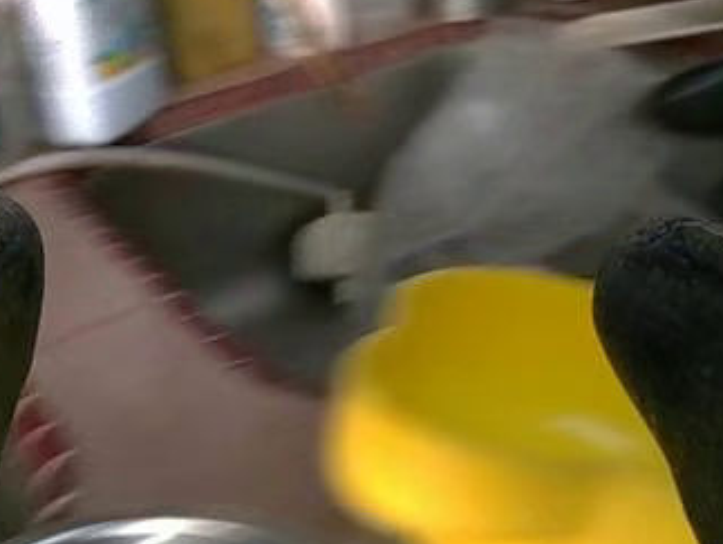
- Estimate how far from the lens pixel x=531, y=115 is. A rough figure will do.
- 62 cm from the camera.
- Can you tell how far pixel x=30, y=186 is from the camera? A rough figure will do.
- Close to 48 cm.
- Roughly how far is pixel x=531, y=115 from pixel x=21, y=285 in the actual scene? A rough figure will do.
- 56 cm
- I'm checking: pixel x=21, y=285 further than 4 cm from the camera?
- yes
